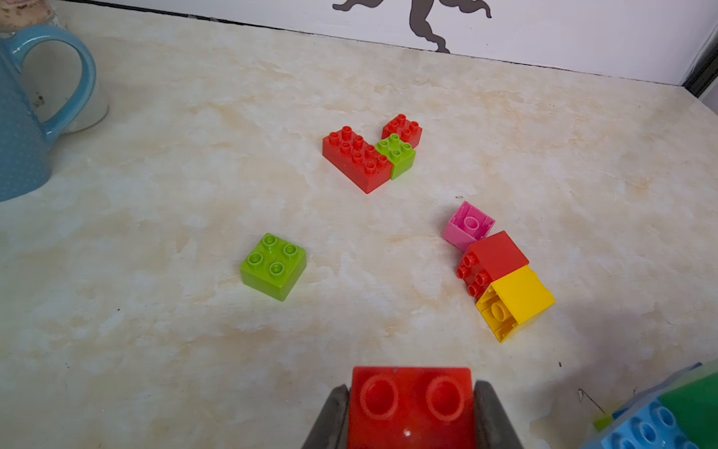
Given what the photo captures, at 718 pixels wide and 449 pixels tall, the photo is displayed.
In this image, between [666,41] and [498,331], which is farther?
[666,41]

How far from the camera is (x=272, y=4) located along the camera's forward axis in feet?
1.623

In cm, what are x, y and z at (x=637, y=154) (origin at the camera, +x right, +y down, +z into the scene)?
(38.1, -8.9, 40.9)

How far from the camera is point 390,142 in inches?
12.94

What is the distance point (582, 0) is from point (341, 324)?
2.085ft

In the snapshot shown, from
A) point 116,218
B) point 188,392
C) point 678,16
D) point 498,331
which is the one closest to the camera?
point 188,392

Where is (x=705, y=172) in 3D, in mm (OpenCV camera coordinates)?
(483, -67, 404)

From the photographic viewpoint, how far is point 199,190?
0.965 feet

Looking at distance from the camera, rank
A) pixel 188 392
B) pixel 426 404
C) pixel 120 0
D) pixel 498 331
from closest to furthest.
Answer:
pixel 426 404, pixel 188 392, pixel 498 331, pixel 120 0

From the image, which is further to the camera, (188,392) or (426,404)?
(188,392)

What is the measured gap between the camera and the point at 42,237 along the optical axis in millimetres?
256

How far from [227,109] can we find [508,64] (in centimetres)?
42.7

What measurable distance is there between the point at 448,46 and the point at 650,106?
0.355 m

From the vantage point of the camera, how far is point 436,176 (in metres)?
0.337

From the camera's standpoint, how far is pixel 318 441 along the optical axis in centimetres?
7.4

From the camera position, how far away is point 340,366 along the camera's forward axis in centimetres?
21.9

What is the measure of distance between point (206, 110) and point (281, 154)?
93 millimetres

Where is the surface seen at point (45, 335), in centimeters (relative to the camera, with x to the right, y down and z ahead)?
(-17.5, 5.9, 21.9)

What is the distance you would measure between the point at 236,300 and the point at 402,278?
0.385 ft

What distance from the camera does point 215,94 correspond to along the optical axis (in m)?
0.372

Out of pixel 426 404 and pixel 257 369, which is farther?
pixel 257 369

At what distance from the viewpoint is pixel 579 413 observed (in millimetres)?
211

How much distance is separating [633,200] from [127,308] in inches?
18.97
